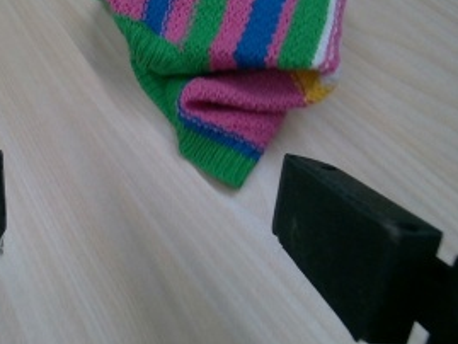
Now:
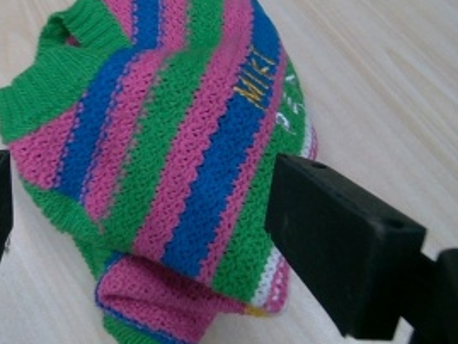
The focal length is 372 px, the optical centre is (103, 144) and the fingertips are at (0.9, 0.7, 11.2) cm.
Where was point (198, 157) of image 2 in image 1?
out of view
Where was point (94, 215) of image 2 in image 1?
[174, 41]
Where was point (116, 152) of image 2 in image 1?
out of view
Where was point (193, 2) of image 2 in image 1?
out of view
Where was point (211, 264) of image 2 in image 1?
[277, 46]
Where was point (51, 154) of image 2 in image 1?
out of view
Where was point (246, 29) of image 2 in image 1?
out of view
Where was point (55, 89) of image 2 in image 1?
out of view
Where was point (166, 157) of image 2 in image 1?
out of view
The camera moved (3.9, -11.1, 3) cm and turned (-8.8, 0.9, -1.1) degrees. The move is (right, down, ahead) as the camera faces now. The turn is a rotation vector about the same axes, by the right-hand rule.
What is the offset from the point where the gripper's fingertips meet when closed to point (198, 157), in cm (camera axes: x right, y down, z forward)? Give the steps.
Match in image 1: out of view, so can't triangulate
Depth ≈ 14.2 cm
Right of the camera = (x - centre x) × depth / focal length = (198 - 103) × 14.2 / 372 = 3.6 cm
Down from the camera = (y - centre y) × depth / focal length = (157 - 144) × 14.2 / 372 = 0.5 cm
Offset = (right, down, depth) - fingertips = (3.6, 0.5, 14.2) - (0.9, 0.7, 11.2) = (2.7, -0.2, 3.0) cm
Between the fingers? no
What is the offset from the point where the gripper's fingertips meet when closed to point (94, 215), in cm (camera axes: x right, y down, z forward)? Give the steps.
Match in image 1: (174, 41)
Lens distortion: small
Without the rotation = (174, 41) rotated by (8.8, -0.9, 1.1) degrees = (174, -22)
Parallax in y = -22 - 215 = -237 px
Pixels from centre = -22 - 144 = -166 px
Depth = (focal length × move down - pixels from centre × move ahead) / parallax = (372 × (-11.1) - (-166) × 3) / (-237) = (-4129.2 - (-498)) / (-237) = -3631.2 / (-237) = 15.3 cm
Right of the camera = (x - centre x) × depth / focal length = (94 - 103) × 15.3 / 372 = -0.4 cm
Down from the camera = (y - centre y) × depth / focal length = (215 - 144) × 15.3 / 372 = 2.9 cm
Offset = (right, down, depth) - fingertips = (-0.4, 2.9, 15.3) - (0.9, 0.7, 11.2) = (-1.3, 2.2, 4.1) cm
Between the fingers? no
